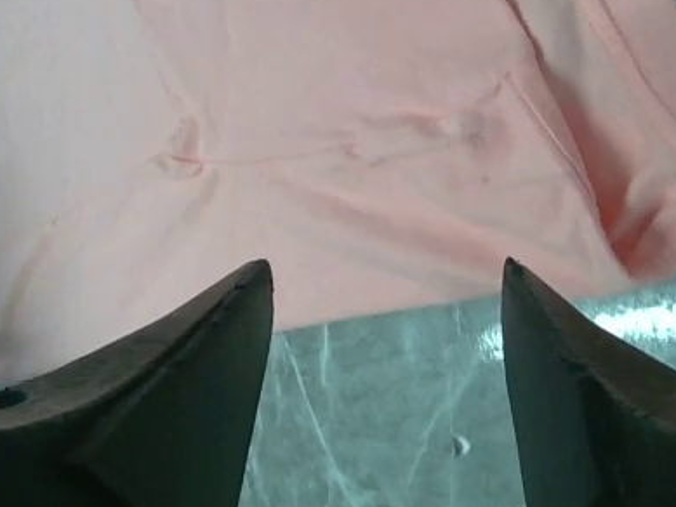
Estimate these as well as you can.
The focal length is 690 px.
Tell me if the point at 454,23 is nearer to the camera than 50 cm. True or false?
True
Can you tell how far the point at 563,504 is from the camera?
8.7 cm
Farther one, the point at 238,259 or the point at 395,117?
The point at 238,259
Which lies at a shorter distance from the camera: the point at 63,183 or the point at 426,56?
The point at 426,56
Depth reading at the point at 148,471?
8.6 cm
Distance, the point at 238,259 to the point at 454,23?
18.2 cm
